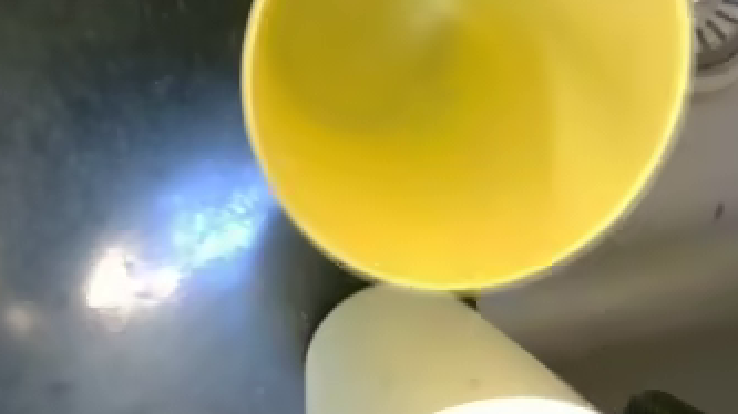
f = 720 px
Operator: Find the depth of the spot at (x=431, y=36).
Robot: 0.20m
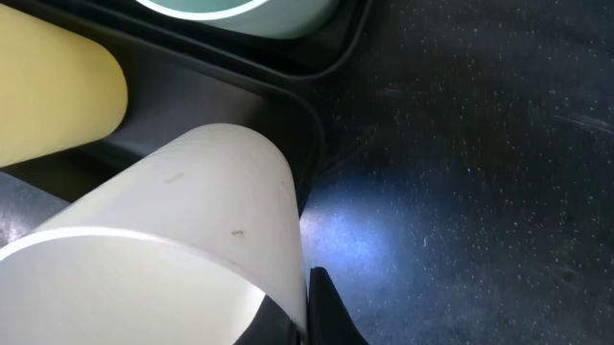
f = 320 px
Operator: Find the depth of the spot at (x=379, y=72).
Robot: 0.15m
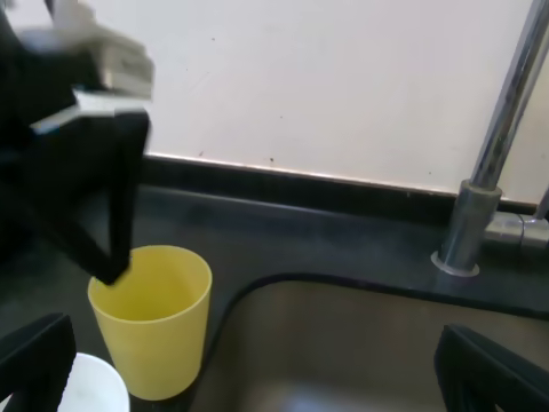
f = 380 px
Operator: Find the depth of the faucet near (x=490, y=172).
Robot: 0.35m
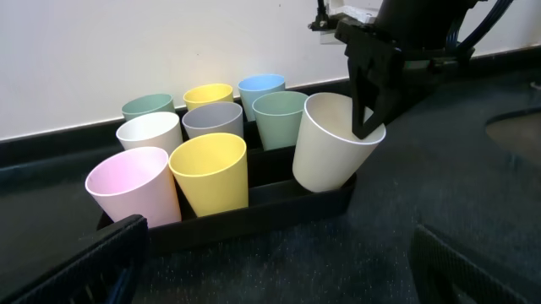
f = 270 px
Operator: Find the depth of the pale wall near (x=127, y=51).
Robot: 0.46m
